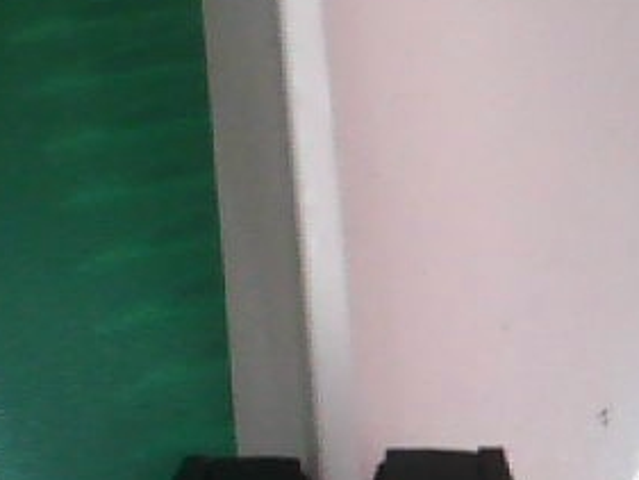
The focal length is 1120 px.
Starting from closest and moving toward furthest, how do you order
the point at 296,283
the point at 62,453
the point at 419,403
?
the point at 296,283, the point at 419,403, the point at 62,453

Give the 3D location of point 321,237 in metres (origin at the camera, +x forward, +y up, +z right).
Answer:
(0.125, 0.000, 0.000)

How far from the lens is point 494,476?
100mm

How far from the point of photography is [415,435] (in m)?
0.196

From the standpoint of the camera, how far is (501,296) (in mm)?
200

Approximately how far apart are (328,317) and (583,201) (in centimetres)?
9.4

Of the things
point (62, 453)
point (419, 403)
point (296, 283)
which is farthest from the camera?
point (62, 453)

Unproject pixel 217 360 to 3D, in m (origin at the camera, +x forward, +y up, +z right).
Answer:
(0.313, -0.034, -0.028)

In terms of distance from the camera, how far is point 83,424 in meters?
0.305

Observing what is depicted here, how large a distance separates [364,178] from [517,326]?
0.125 ft

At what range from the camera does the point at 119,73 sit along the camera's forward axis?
34.0cm

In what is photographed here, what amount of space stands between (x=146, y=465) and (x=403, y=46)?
0.149 metres

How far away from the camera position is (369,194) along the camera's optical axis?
0.657 ft

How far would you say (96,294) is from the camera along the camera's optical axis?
0.319 m

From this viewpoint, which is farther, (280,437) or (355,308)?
(355,308)

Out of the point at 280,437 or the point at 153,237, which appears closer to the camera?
the point at 280,437

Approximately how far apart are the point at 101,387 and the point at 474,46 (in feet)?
0.520

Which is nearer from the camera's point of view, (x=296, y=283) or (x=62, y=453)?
(x=296, y=283)

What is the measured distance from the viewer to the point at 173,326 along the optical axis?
317 millimetres

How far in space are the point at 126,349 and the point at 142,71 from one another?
8.6cm

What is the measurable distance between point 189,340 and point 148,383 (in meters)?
0.017

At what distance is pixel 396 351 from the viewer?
19.7 centimetres

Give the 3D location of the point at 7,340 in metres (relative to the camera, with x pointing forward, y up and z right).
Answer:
(0.313, -0.028, -0.086)
